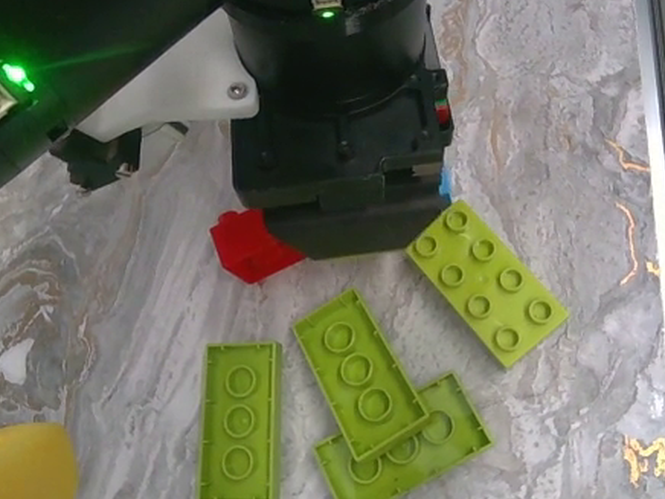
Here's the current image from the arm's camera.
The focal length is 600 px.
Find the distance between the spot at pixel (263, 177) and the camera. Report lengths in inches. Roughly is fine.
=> The camera is 7 in from the spot at pixel (263, 177).
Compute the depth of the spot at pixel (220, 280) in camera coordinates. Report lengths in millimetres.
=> Depth: 281 mm.
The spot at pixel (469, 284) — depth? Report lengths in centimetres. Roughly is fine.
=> Roughly 23 cm from the viewpoint.
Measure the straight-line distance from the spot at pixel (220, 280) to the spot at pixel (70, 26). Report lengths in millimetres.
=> About 198 mm apart.
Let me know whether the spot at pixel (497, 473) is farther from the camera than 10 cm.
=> Yep
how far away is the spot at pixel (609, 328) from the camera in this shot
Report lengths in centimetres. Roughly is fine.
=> Close to 23 cm.
